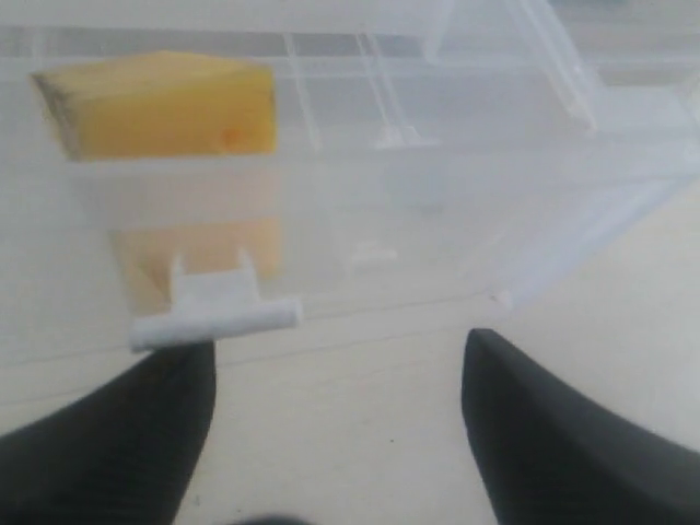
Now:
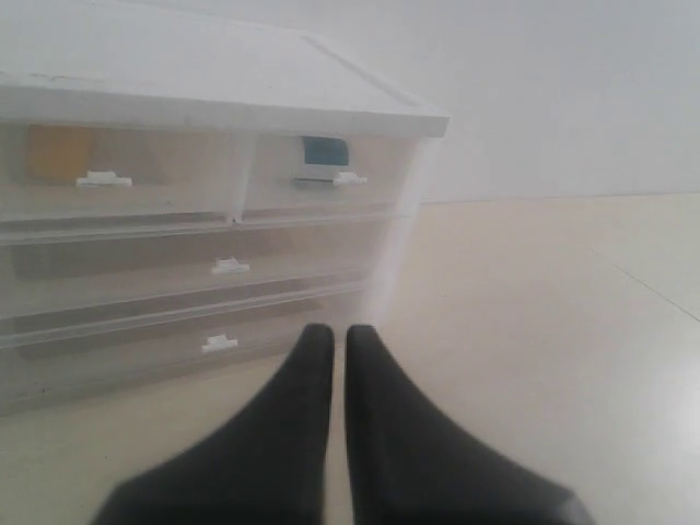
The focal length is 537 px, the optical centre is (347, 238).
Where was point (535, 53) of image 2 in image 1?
out of view
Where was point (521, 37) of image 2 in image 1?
out of view
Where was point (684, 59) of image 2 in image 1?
out of view
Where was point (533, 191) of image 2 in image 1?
out of view
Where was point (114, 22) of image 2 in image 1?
out of view
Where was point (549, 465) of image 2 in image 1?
out of view
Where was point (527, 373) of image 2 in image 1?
out of view
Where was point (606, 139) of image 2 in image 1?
out of view
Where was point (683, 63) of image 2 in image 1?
out of view
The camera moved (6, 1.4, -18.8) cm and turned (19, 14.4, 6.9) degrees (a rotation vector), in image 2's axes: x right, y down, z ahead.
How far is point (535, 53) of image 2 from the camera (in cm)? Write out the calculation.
In image 1: out of view, so can't triangulate
Depth by eye: about 76.2 cm
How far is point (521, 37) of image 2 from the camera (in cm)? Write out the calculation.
In image 1: out of view, so can't triangulate
Depth by eye: about 73.5 cm
